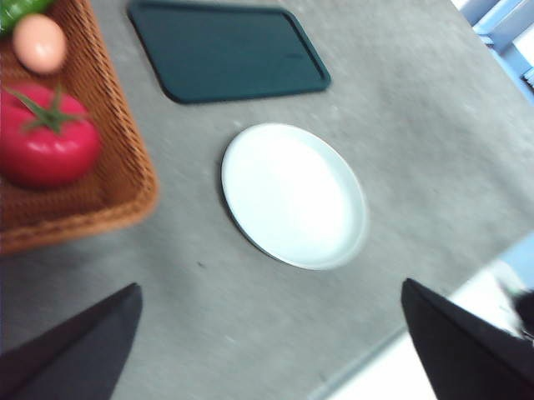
Can I get the width of the white plate?
Options: 414 millimetres | 282 millimetres | 193 millimetres
193 millimetres
I'm trying to tell which is farther from the camera, the egg or the white plate.
Options: the egg | the white plate
the white plate
